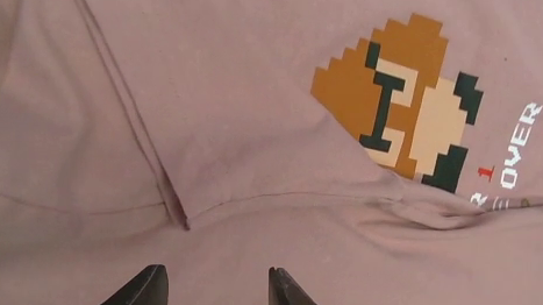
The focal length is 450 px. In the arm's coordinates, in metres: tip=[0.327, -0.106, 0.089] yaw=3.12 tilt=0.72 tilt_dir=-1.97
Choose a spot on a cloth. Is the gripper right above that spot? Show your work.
Cloth: at (354, 104)
Spot straight below the gripper: (172, 223)
Gap right in the image ≈ 0.097 m
Gap up in the image ≈ 0.058 m
Image right, in the arm's axes = (cos(yaw), sin(yaw)) = (cos(3.12), sin(3.12)) = (-1.000, 0.022)
Image up, in the arm's axes = (-sin(yaw), cos(yaw)) = (-0.022, -1.000)
Move = gap right * image right + gap up * image up = 0.097 * (-1.000, 0.022) + 0.058 * (-0.022, -1.000) = (-0.098, -0.056) m
Goal = tip + move = (0.327, -0.106) + (-0.098, -0.056) = (0.229, -0.162) m
Length of the move = sqrt((-0.098)^2 + (-0.056)^2) = 0.113 m
Lined up (within 0.02 m)? 0.113 >= 0.02, so no
